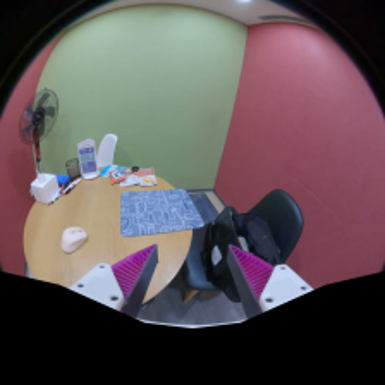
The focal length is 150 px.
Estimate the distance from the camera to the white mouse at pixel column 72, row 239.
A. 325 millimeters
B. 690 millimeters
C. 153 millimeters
A
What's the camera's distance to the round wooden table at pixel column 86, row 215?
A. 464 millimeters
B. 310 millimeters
A
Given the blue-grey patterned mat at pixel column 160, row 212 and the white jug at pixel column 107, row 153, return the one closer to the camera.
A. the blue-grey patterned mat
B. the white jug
A
